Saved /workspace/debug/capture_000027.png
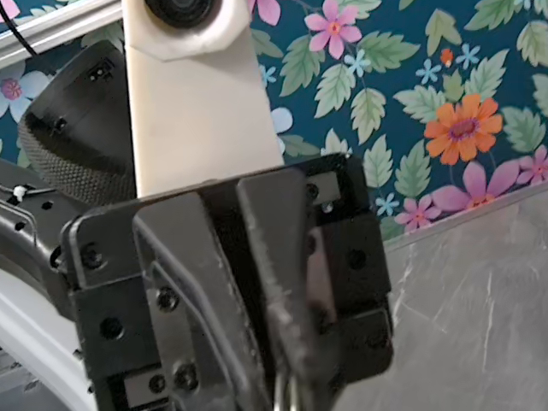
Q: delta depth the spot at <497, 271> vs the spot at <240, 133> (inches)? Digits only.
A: 18.2
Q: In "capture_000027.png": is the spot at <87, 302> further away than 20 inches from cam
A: no
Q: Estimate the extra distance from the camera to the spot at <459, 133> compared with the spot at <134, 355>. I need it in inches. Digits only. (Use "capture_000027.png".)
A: 22.8
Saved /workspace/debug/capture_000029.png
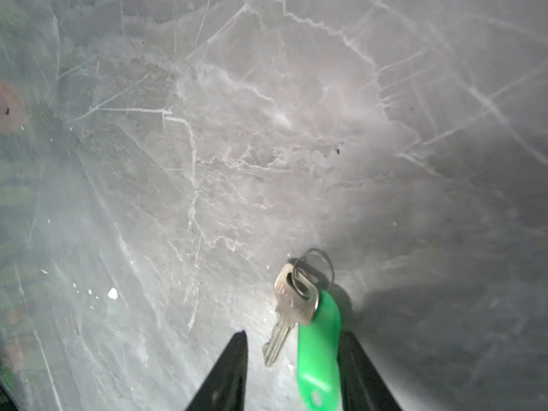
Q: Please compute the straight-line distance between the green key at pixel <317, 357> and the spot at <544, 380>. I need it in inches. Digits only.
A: 2.9
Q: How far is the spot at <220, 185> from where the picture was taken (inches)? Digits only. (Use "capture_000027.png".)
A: 6.9
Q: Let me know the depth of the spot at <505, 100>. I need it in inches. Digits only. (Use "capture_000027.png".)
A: 29.3
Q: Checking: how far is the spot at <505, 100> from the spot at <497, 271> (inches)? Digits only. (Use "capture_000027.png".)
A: 8.8
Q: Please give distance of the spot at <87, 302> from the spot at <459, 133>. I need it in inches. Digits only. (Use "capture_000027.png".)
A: 26.4
